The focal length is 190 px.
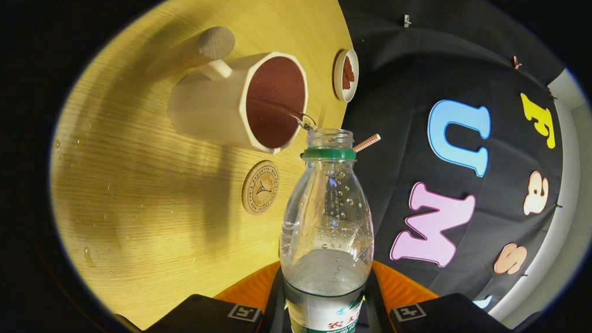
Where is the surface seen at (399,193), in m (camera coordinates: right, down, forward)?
(0.365, 0.107, 0.603)

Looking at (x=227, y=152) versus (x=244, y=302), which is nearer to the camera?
(x=244, y=302)

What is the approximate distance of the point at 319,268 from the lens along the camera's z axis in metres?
0.091

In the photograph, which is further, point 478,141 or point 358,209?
point 478,141

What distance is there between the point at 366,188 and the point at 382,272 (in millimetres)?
588

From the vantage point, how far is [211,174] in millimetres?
239

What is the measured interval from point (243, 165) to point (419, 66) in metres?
0.879

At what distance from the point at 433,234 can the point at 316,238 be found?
0.698 meters

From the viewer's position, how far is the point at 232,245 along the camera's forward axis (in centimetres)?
26.6

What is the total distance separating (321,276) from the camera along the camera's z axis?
0.089m

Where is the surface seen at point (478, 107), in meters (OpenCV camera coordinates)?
(0.747, -0.323, 0.490)

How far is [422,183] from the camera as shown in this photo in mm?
571

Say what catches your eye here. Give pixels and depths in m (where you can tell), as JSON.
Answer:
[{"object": "tabletop", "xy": [142, 198]}, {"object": "green ring", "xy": [329, 153]}, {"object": "cup", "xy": [239, 103], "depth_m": 0.110}, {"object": "small round white dish", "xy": [347, 74], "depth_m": 0.558}, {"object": "round wooden coaster", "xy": [261, 187], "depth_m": 0.322}, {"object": "clear plastic bottle", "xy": [327, 240]}]

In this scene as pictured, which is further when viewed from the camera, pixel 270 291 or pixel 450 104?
pixel 450 104

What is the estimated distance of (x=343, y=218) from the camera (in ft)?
0.310

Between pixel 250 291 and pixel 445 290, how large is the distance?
3.013 feet

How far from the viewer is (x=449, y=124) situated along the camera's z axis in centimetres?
54.9

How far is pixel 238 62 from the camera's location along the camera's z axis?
0.118 m
